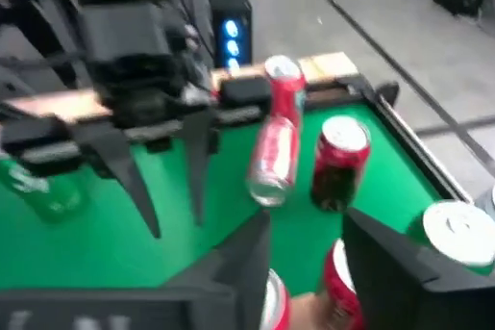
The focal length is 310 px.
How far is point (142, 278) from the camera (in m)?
0.370
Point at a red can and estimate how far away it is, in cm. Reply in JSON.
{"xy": [286, 76], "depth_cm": 44.3}
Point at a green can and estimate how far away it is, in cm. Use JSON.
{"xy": [53, 196], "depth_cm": 38.3}
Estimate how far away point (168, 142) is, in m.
0.251
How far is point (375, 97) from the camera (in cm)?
59.3
